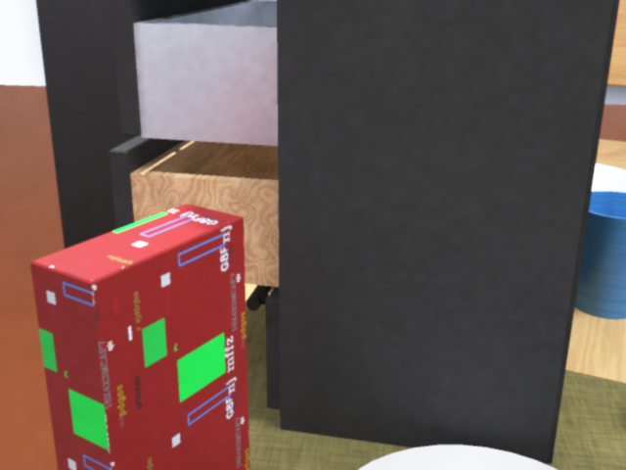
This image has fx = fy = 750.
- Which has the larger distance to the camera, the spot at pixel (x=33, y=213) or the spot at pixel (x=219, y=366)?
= spot at pixel (x=33, y=213)
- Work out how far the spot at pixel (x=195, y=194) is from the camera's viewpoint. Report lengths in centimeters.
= 45.8
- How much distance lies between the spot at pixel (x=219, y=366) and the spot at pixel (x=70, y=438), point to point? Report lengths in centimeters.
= 7.6
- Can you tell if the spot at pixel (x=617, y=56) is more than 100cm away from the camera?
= Yes
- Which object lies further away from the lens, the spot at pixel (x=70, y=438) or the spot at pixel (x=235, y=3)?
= spot at pixel (x=235, y=3)
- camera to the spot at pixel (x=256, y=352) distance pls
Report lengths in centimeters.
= 58.6
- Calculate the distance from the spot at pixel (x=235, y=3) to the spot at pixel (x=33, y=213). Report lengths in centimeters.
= 239.8
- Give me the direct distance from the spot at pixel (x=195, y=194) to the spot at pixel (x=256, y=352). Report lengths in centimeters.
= 17.5
